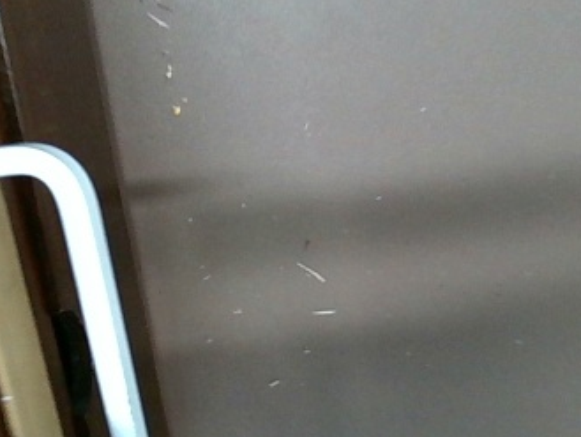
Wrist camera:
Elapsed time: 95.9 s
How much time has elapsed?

95.9 seconds

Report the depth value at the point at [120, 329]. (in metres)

0.200 m.

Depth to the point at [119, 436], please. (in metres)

0.199 m.

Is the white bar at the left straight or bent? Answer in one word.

Bent

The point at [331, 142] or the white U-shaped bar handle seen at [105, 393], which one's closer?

The white U-shaped bar handle seen at [105, 393].

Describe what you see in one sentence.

A dull grey-brown surface scattered with small pale bits of debris, with a bent white bar at the left side.

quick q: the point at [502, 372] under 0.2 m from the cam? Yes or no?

No.

